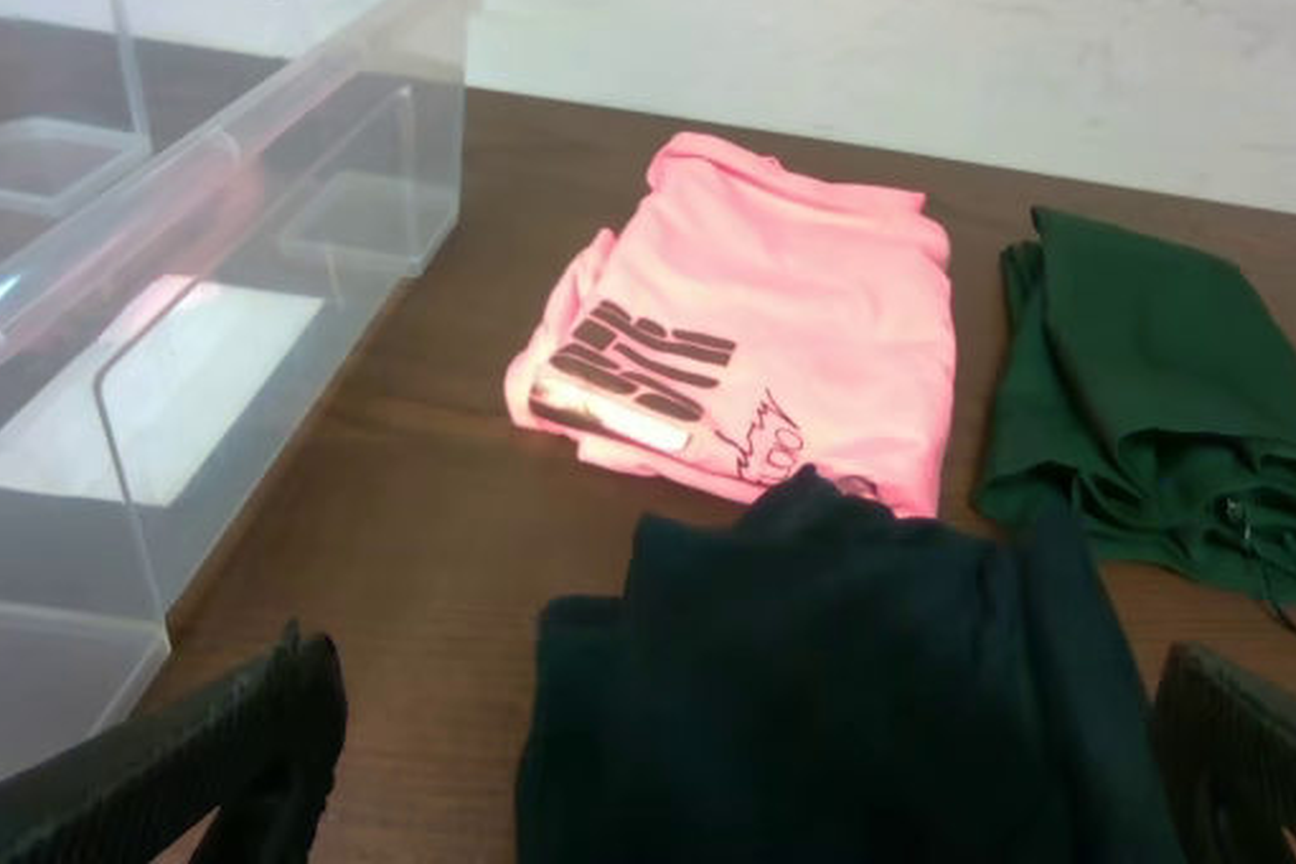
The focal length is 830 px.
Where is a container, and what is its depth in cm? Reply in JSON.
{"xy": [189, 41], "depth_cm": 44.3}
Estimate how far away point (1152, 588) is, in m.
0.319
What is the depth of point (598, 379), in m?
0.319
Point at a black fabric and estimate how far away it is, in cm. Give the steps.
Location: (844, 689)
Endpoints: (540, 665), (1134, 665)
Span in pixels = 1134 − 540 = 594 px
Physical span ≈ 17.6 cm
Distance from the camera = focal length × physical span ÷ span in pixels = 830 × 17.6 ÷ 594 = 24.6 cm
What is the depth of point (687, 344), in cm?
35.2
